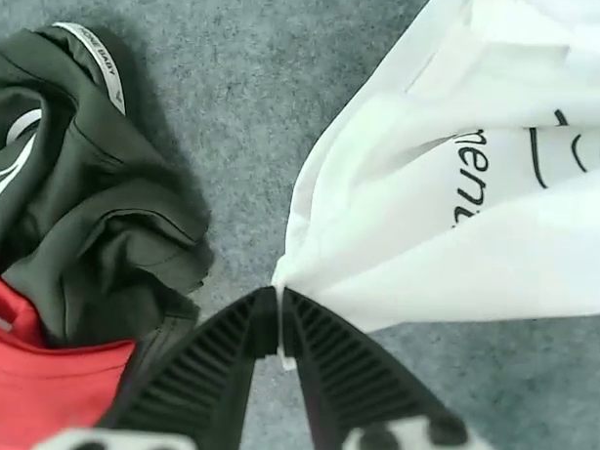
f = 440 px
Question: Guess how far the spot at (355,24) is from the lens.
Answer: 7.8 in or so.

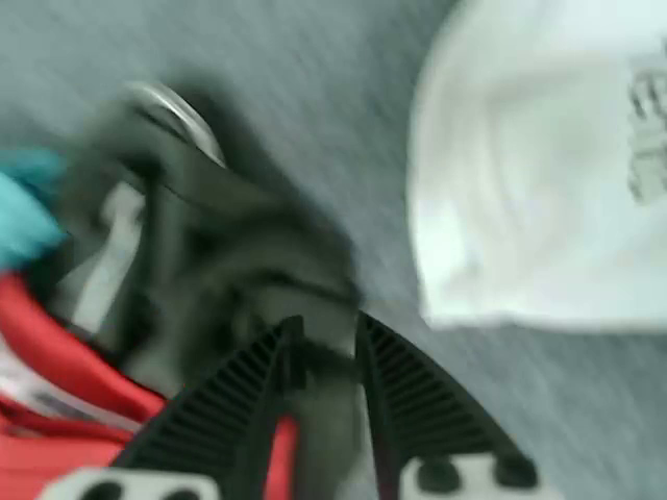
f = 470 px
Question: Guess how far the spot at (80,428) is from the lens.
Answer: 6.3 in or so.

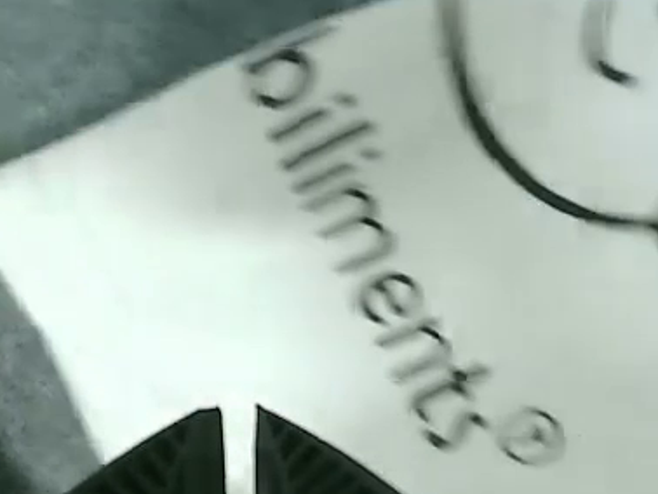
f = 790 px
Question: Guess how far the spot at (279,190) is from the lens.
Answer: 6.7 in or so.

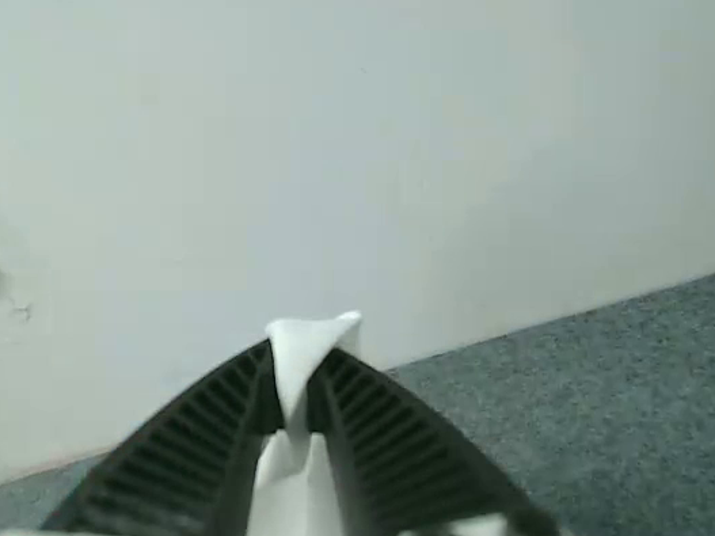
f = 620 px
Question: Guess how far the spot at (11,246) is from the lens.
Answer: 21.3 in or so.

